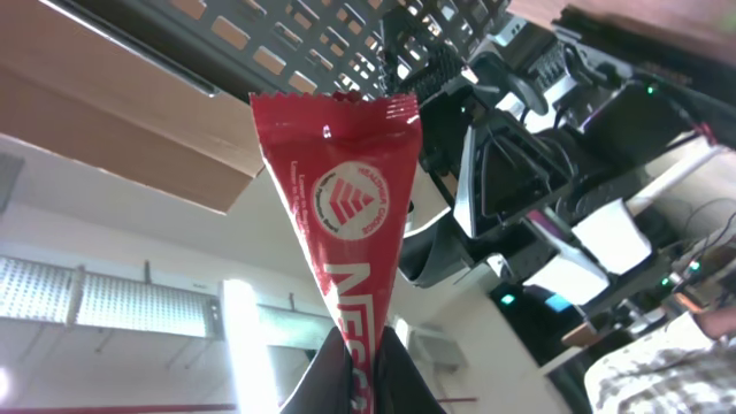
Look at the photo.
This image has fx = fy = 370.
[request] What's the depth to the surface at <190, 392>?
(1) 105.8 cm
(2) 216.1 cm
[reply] 2
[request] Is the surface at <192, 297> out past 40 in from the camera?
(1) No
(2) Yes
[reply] 2
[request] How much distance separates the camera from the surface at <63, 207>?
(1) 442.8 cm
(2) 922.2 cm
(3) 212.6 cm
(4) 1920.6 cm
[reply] 3
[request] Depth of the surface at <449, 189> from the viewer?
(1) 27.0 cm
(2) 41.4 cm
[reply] 1
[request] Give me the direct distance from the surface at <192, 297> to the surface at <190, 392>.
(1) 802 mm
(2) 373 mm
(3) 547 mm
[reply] 3
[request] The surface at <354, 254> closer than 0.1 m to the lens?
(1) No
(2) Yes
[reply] 2
